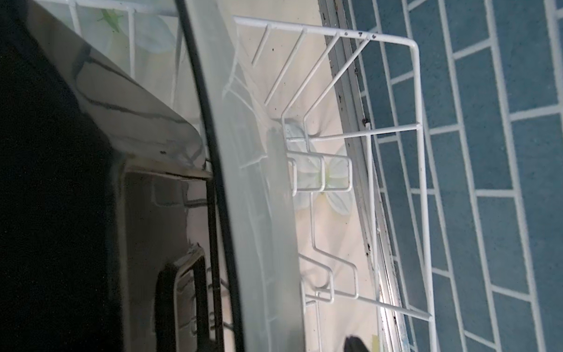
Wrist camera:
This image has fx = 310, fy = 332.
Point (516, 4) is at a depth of 25.5 centimetres.
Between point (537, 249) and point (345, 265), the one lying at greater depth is point (345, 265).
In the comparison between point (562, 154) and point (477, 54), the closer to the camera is point (562, 154).
